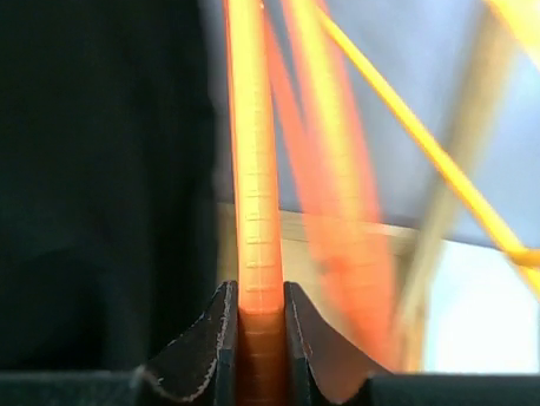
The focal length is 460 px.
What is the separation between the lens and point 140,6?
271mm

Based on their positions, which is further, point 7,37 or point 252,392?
point 7,37

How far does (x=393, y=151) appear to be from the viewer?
1.767 feet

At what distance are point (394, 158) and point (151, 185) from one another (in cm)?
34.6

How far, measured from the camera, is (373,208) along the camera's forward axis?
629 millimetres

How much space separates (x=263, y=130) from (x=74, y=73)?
0.451 feet

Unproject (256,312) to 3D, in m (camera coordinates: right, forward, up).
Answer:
(-0.003, 0.110, -0.026)

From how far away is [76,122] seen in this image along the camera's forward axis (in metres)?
0.223

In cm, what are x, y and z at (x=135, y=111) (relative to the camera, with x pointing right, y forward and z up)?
(-7.6, 26.2, 5.1)

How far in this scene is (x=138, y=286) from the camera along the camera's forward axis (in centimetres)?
27.3

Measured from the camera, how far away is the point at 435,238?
0.352 metres

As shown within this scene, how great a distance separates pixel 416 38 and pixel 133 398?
1.455 ft

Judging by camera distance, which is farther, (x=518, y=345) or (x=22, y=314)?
(x=518, y=345)

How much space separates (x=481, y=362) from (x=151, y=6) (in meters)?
0.508

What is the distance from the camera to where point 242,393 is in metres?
0.105

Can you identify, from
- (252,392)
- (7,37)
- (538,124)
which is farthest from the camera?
(538,124)

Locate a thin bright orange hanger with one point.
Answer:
(255,204)

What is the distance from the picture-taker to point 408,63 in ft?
1.455
